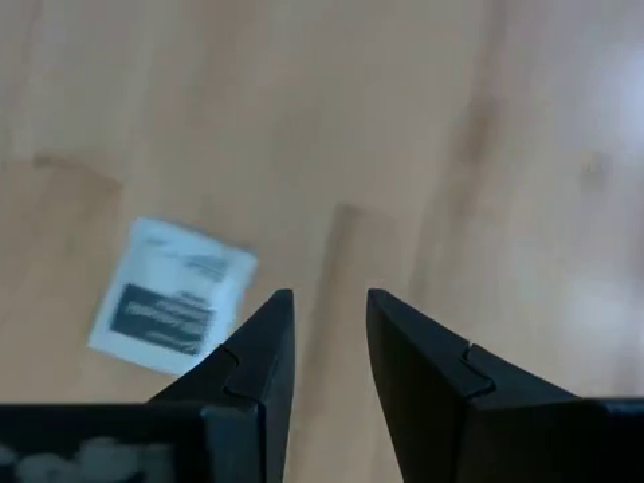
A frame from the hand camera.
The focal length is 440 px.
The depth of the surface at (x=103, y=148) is 167 millimeters.
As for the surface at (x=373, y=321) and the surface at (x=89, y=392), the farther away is the surface at (x=89, y=392).
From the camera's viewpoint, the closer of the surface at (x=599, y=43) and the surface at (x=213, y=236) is the surface at (x=213, y=236).
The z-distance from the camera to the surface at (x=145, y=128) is 170 millimeters.
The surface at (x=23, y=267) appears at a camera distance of 160 millimeters.
